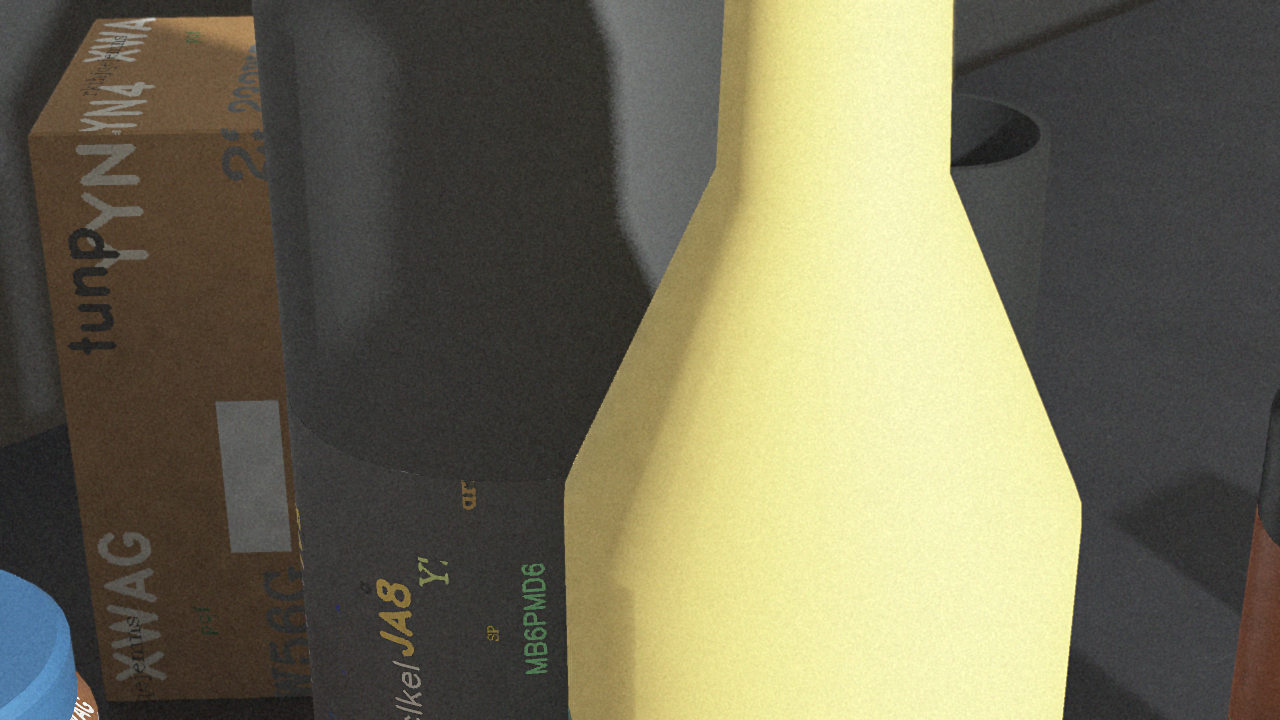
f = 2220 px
Find out if the spot at (48, 578) is farther than 100 cm from the camera
Answer: no
What's the camera's distance to the box at (173, 359)? Use centimetres.
Answer: 55.2
Work out how far the box at (173, 359) is from the spot at (246, 496). Use centimetres.
Answer: 4.2
How far away from the viewer does the spot at (495, 271) sit? Use centimetres.
Answer: 37.5
At what distance from the camera does the spot at (246, 496) appear? Use centimetres.
Answer: 57.0
Out of the spot at (1279, 627) and the spot at (164, 282), which is closer in?
Answer: spot at (1279, 627)
What's the distance to the spot at (707, 417) from the camera position? Use centimetres.
Answer: 29.8
